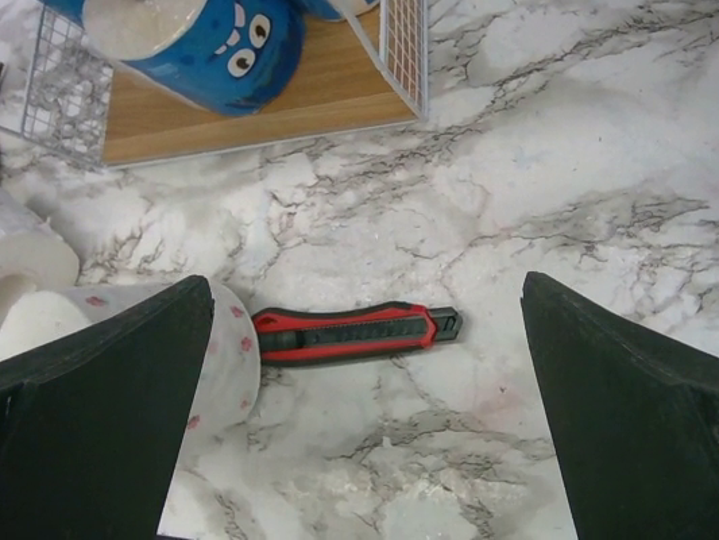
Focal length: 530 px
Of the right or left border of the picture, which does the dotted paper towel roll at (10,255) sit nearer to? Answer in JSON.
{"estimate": "left"}

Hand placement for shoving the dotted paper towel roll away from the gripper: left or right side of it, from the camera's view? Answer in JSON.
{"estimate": "right"}

